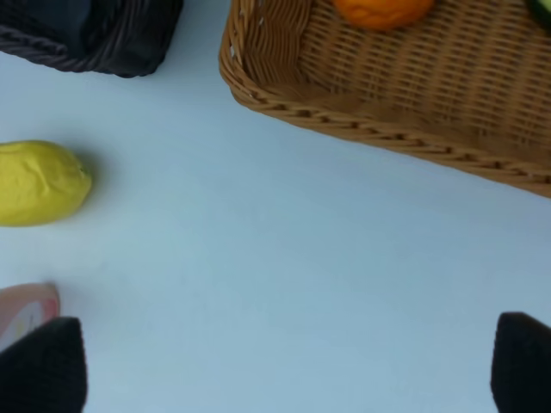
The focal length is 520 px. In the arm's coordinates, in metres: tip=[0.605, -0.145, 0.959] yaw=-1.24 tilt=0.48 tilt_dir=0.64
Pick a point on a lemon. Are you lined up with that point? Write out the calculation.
Lemon: pixel (45, 182)
Where the gripper would land: (336, 279)
Error right in the picture ≈ -0.186 m
Error up in the picture ≈ 0.065 m
Picture right, in the arm's axes = (cos(yaw), sin(yaw)) = (cos(-1.24), sin(-1.24)) = (0.325, -0.946)
Picture up, in the arm's axes = (-sin(yaw), cos(yaw)) = (0.946, 0.325)
Move = error right · picture right + error up · picture up = -0.186 · (0.325, -0.946) + 0.065 · (0.946, 0.325) = (0.001, 0.197) m
New position = tip + move = (0.605, -0.145) + (0.001, 0.197) = (0.606, 0.052) m
Length of the move = √(0.001² + 0.197²) = 0.197 m
Lined up (within 0.02 m)? 0.197 ≥ 0.02, so no
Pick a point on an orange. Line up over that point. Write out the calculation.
Orange: pixel (377, 15)
Where the gripper would land: (336, 279)
Error right in the picture ≈ 0.027 m
Error up in the picture ≈ 0.153 m
Picture right, in the arm's axes = (cos(yaw), sin(yaw)) = (cos(-1.24), sin(-1.24)) = (0.325, -0.946)
Picture up, in the arm's axes = (-sin(yaw), cos(yaw)) = (0.946, 0.325)
Move = error right · picture right + error up · picture up = 0.027 · (0.325, -0.946) + 0.153 · (0.946, 0.325) = (0.154, 0.024) m
New position = tip + move = (0.605, -0.145) + (0.154, 0.024) = (0.759, -0.121) m
Length of the move = √(0.154² + 0.024²) = 0.156 m
Lined up to begin with (within 0.02 m)? 0.156 ≥ 0.02, so no
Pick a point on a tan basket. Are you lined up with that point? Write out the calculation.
Tan basket: pixel (450, 90)
Where the gripper would land: (336, 279)
Error right in the picture ≈ 0.072 m
Error up in the picture ≈ 0.117 m
Picture right, in the arm's axes = (cos(yaw), sin(yaw)) = (cos(-1.24), sin(-1.24)) = (0.325, -0.946)
Picture up, in the arm's axes = (-sin(yaw), cos(yaw)) = (0.946, 0.325)
Move = error right · picture right + error up · picture up = 0.072 · (0.325, -0.946) + 0.117 · (0.946, 0.325) = (0.134, -0.030) m
New position = tip + move = (0.605, -0.145) + (0.134, -0.030) = (0.739, -0.175) m
Length of the move = √(0.134² + (-0.030)²) = 0.137 m
Lined up (within 0.02 m)? 0.137 ≥ 0.02, so no
